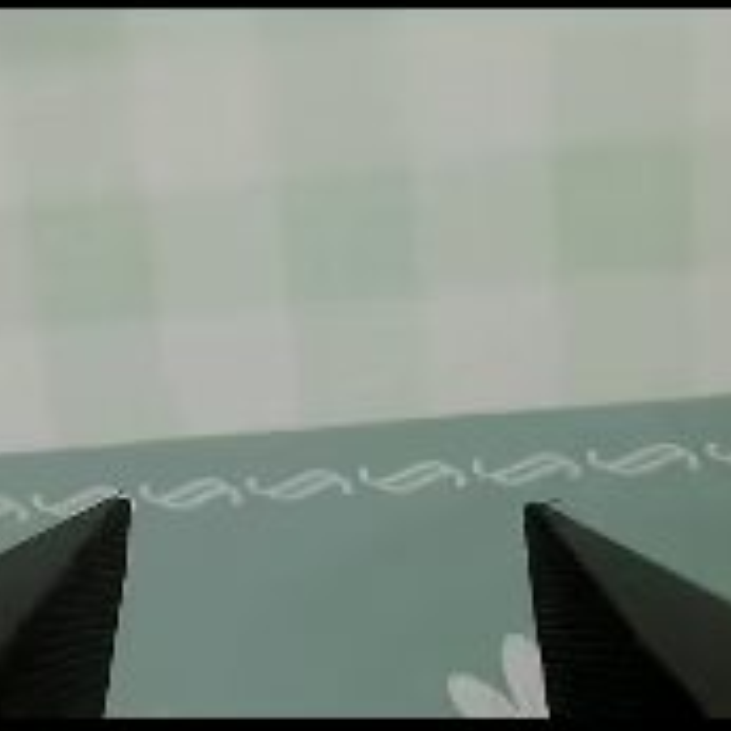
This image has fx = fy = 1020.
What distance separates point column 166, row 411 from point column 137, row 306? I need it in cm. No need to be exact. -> 3
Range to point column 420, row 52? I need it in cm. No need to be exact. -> 29
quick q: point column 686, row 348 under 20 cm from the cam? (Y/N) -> N
